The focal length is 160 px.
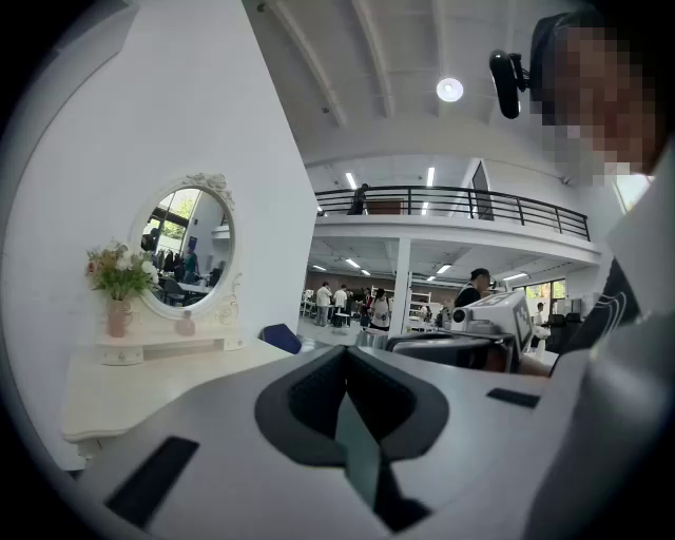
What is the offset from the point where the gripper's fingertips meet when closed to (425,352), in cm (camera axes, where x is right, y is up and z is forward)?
(6.2, -1.5, 0.1)

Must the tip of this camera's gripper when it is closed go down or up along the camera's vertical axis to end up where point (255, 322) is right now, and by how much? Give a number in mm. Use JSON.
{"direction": "down", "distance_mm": 309}

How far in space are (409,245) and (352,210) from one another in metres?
1.476

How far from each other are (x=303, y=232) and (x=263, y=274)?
23.25 inches

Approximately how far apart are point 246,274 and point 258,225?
0.319m

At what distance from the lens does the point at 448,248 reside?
107.30 inches

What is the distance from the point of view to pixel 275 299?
1156mm

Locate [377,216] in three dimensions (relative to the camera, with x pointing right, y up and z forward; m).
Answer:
(0.723, 0.981, 2.883)

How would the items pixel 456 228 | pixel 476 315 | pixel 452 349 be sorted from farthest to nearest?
1. pixel 456 228
2. pixel 476 315
3. pixel 452 349

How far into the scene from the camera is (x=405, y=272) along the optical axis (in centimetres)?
262.2

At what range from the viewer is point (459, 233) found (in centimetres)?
241.9

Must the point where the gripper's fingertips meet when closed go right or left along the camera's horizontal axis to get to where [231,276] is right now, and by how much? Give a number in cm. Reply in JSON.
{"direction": "left", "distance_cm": 59.1}

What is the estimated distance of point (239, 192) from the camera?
0.753 meters

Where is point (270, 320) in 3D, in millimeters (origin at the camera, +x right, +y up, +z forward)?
(-512, -388, 1111)

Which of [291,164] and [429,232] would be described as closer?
[291,164]

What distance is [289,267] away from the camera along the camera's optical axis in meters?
1.287

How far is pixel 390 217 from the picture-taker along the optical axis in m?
2.794

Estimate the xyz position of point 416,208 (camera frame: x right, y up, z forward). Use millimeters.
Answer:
(1575, 1231, 2949)

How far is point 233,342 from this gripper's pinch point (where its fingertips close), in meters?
0.855

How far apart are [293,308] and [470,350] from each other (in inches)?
56.42

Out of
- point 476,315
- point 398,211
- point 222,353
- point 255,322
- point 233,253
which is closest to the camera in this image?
point 476,315

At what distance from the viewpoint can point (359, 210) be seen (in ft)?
11.001

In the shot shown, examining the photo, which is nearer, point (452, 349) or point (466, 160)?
point (452, 349)

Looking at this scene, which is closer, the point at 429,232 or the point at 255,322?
the point at 255,322

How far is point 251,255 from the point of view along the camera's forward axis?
901 millimetres

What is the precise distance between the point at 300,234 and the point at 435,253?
2908mm

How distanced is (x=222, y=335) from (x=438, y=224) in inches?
125.80
